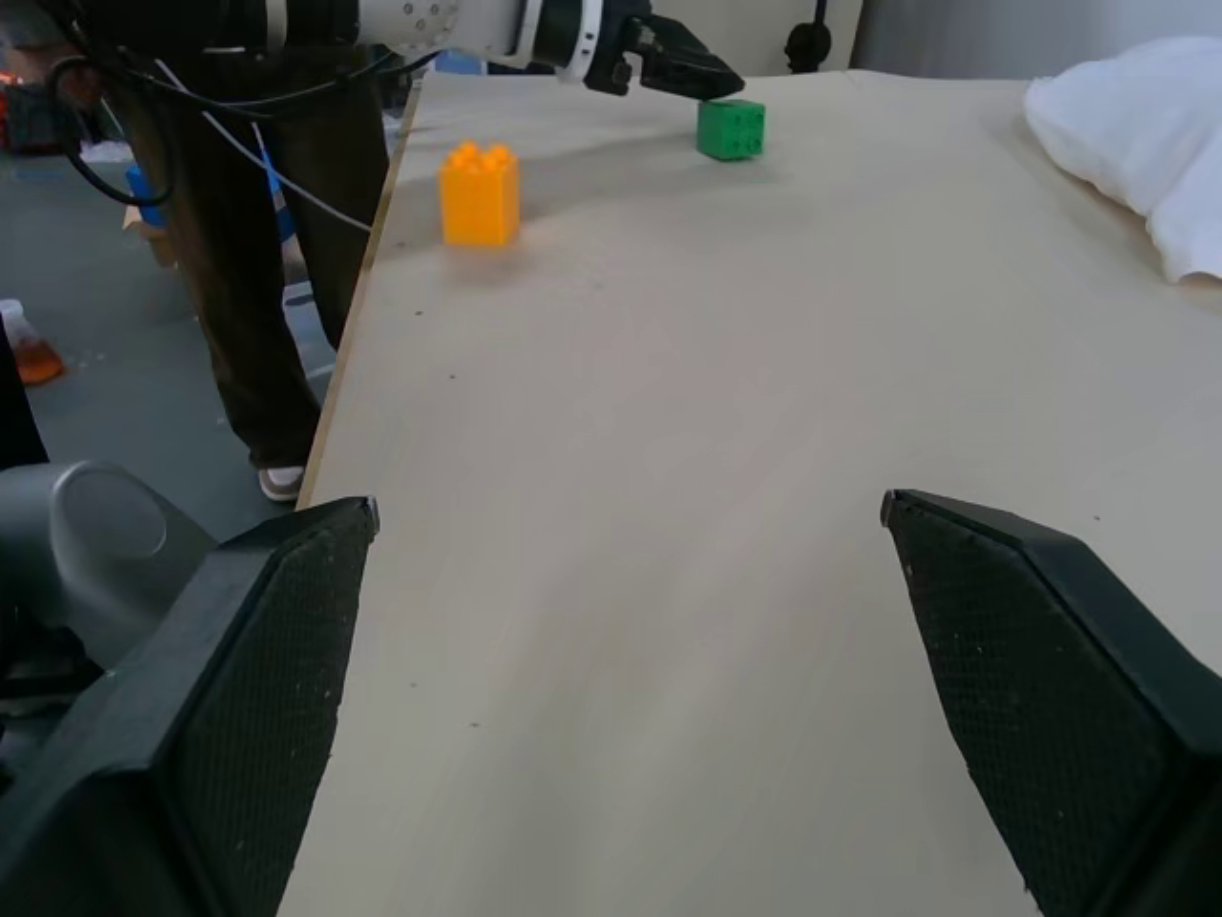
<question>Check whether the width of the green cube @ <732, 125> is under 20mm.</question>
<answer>no</answer>
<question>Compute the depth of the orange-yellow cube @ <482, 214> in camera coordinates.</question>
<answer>approximately 369mm</answer>
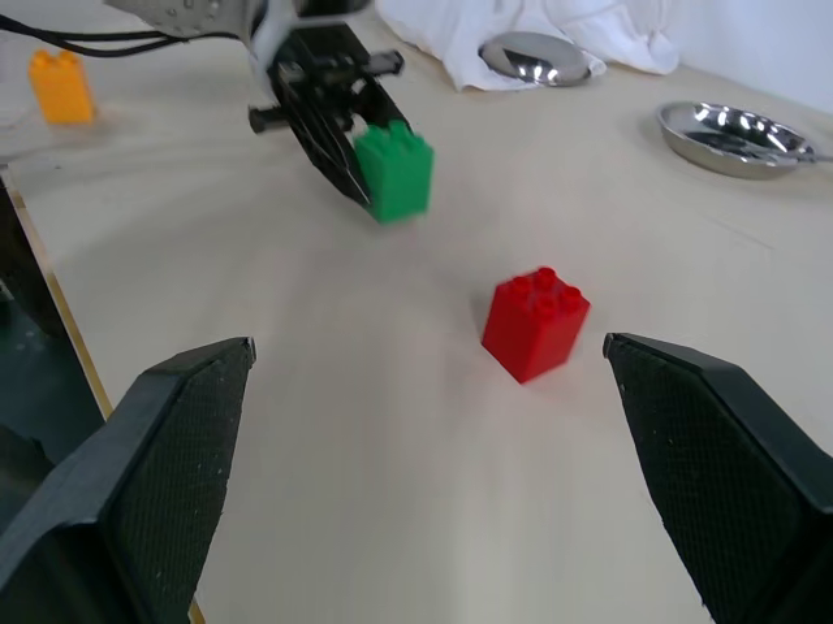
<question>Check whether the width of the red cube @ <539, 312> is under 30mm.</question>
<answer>no</answer>
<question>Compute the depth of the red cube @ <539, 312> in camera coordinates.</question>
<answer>approximately 218mm</answer>
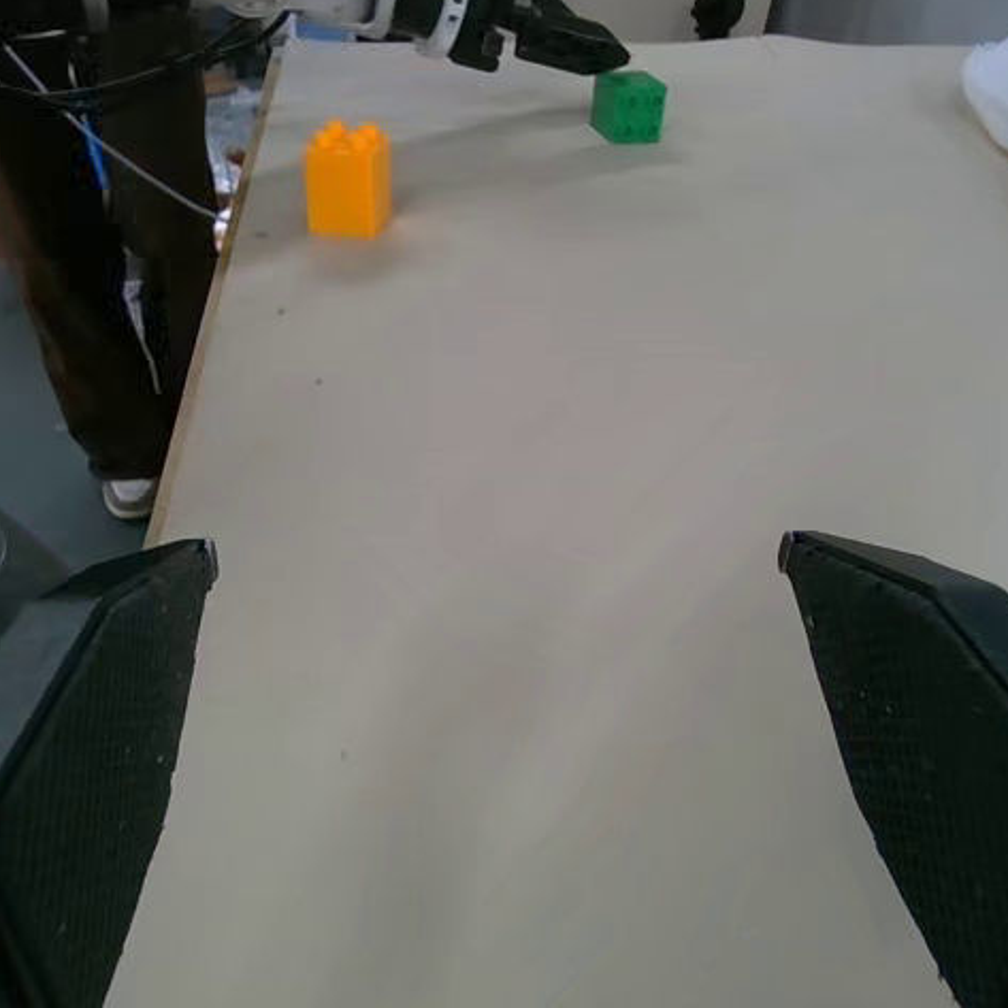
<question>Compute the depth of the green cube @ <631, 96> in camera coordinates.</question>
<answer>approximately 472mm</answer>
